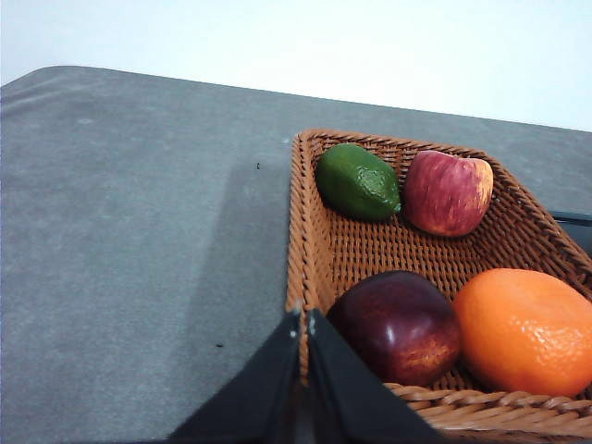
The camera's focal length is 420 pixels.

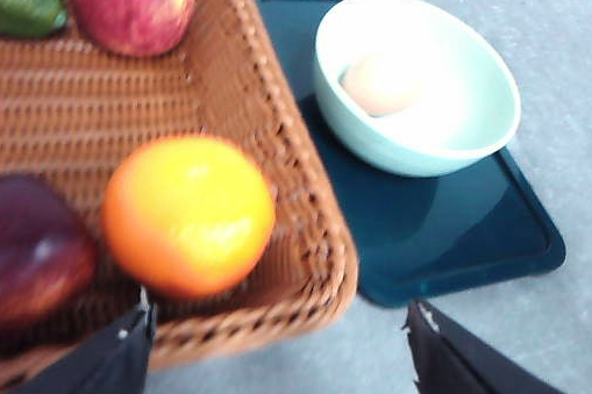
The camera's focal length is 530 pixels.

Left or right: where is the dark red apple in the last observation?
Left.
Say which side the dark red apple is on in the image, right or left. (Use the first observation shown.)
Right.
